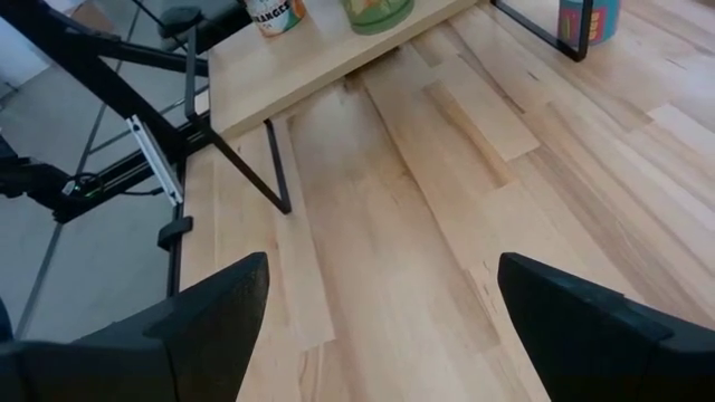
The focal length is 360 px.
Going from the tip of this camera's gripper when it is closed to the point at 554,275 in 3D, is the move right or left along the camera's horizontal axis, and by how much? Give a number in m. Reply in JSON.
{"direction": "right", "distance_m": 0.038}

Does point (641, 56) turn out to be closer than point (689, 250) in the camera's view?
No

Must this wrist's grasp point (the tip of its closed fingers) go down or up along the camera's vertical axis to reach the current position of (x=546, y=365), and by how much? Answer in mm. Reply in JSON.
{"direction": "down", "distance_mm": 20}

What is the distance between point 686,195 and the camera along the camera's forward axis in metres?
0.305

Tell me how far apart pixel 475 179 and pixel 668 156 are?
0.169m

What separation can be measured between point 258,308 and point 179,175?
0.588 m

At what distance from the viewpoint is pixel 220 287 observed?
0.262ft

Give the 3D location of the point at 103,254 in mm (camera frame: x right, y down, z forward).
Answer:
(-1363, 271, 1958)

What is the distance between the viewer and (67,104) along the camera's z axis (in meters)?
3.584

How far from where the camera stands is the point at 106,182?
0.672m

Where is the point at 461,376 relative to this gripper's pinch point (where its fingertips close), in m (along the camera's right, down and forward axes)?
(0.077, 0.122, 0.184)

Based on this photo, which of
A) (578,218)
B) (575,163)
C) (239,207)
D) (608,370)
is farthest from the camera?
(239,207)

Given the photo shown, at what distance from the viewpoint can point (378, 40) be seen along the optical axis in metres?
0.341

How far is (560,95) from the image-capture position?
1.345ft

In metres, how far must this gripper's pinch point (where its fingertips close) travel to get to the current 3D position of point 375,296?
0.262

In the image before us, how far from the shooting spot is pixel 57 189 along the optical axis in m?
0.644

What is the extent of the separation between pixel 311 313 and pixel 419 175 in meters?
0.194

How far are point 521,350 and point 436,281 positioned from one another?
0.090m

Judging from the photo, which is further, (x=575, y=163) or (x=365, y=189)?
(x=365, y=189)

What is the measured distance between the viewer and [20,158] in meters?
0.610

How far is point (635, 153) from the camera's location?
1.120 ft

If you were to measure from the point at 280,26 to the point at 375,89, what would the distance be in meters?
0.172

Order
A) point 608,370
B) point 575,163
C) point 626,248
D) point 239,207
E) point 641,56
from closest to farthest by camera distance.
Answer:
point 608,370, point 626,248, point 575,163, point 641,56, point 239,207

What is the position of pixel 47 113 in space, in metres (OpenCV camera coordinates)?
(-3.119, -0.923, 3.663)

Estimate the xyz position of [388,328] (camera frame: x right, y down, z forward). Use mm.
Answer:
(31, 116, 338)

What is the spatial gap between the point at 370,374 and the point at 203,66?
0.460 m

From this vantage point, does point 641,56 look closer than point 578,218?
No
